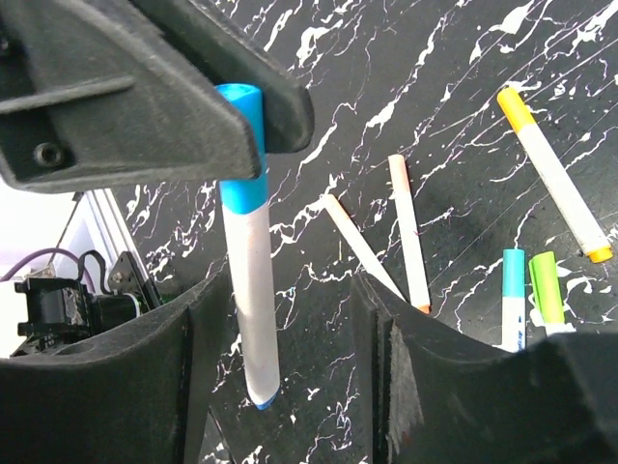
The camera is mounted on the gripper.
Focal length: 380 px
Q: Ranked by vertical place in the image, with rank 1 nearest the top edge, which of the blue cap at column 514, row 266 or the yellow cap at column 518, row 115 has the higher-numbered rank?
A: The blue cap.
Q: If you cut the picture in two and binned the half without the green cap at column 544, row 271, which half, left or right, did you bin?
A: Left.
